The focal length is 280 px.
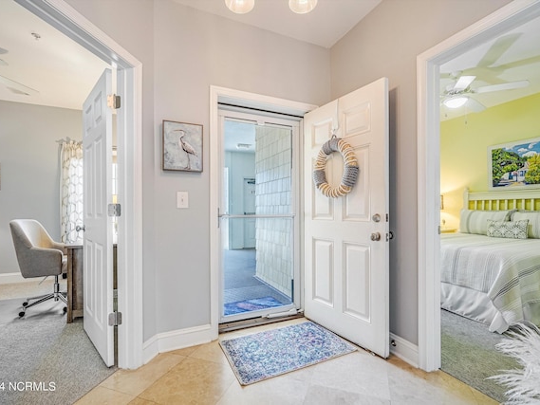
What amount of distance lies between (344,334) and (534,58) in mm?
3504

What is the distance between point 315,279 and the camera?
2.53 metres

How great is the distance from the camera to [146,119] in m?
1.98

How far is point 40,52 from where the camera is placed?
2.80m

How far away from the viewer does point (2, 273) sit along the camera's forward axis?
13.2 ft

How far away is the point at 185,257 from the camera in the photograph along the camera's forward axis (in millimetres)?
2148

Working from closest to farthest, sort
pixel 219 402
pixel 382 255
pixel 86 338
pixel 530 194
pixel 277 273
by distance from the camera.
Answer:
pixel 219 402, pixel 382 255, pixel 86 338, pixel 277 273, pixel 530 194

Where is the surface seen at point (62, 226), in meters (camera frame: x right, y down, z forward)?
(-3.20, 0.37, 4.30)

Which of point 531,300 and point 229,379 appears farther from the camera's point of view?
point 531,300

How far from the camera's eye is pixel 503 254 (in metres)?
2.42

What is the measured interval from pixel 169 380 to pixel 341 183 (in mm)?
1783

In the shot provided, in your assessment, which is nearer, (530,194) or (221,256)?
(221,256)

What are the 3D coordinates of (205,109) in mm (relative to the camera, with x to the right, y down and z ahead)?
(-518, -748, 2229)

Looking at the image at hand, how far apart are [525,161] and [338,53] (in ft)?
11.1

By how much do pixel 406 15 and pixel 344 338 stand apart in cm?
245

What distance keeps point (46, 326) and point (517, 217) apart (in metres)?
5.63

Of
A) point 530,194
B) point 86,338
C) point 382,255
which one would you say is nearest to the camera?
point 382,255

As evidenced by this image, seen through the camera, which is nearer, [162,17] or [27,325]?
[162,17]

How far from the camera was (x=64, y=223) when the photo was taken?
14.1 ft

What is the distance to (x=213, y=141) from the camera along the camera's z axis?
2226mm

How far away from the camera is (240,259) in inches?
111

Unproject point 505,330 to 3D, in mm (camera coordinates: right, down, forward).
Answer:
(1985, 1080, 2294)

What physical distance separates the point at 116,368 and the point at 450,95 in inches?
162
